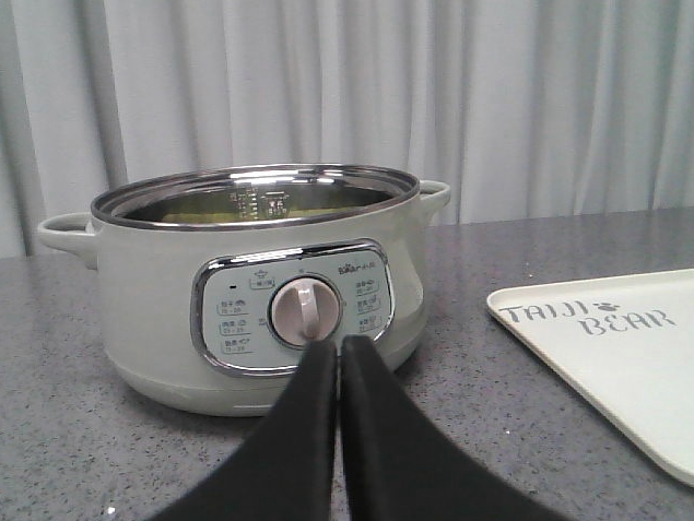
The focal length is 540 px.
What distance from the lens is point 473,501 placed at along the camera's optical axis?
6.3 cm

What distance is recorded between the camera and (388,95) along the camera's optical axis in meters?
0.757

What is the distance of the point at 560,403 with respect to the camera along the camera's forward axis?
1.176 ft

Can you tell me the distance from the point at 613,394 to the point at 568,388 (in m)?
0.027

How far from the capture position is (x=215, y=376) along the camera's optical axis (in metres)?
0.312

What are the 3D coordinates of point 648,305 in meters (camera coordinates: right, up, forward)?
(0.266, -0.039, 0.490)

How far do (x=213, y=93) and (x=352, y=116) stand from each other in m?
0.193

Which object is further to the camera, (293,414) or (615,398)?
(615,398)

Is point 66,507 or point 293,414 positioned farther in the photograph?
point 66,507

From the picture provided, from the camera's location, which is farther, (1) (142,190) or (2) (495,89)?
(2) (495,89)

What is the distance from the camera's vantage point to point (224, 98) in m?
0.724

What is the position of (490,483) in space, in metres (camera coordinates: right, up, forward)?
(0.017, -0.027, 0.068)

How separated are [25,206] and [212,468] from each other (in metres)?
0.598

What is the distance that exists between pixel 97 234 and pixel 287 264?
0.129m

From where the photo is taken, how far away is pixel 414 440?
7.8 centimetres

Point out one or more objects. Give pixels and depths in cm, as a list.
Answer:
- pot [160,327]: 31.4 cm

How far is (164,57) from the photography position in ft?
2.275

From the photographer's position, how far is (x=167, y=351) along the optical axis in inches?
12.47
